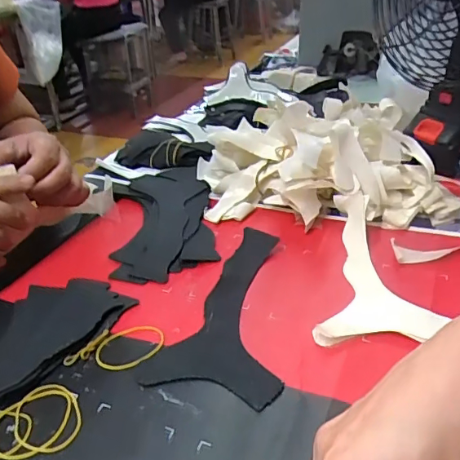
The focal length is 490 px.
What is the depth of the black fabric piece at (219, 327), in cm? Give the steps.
Edges: (260, 230), (143, 387)
Real span ≈ 15.4 cm
Apparent span = √((260 - 143)² + (387 - 230)²) = 196 px
Depth = focal length · real span / apparent span = 490 · 15.4 / 196 = 38.5 cm
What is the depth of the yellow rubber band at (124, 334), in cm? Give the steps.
Edges: (95, 360), (164, 336)
Real span ≈ 5.3 cm
Apparent span = √((164 - 95)² + (360 - 336)²) = 73 px
Depth = focal length · real span / apparent span = 490 · 5.3 / 73 = 35.6 cm
